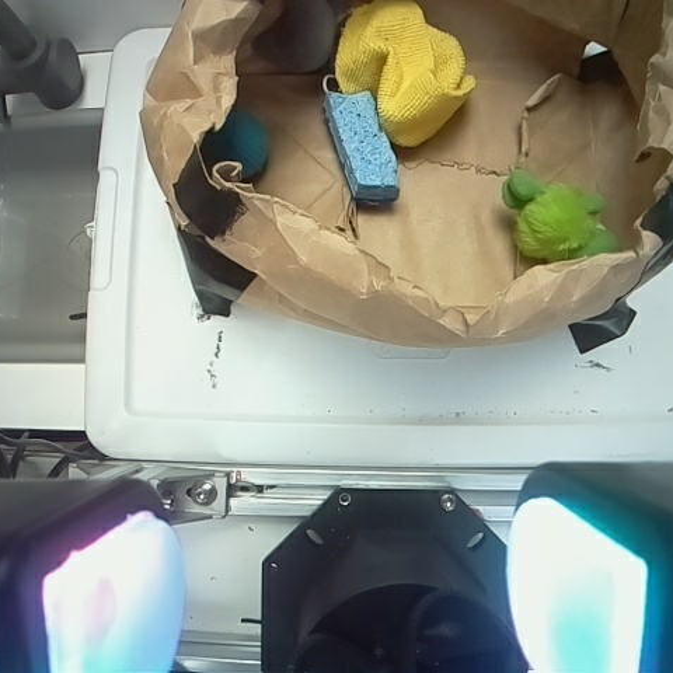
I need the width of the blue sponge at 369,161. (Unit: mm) 29
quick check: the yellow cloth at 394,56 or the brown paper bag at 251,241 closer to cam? brown paper bag
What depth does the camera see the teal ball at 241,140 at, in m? 0.266
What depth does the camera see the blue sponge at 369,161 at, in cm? 26.2
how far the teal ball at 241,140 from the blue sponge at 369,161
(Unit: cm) 7.5
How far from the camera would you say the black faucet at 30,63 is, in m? 0.287
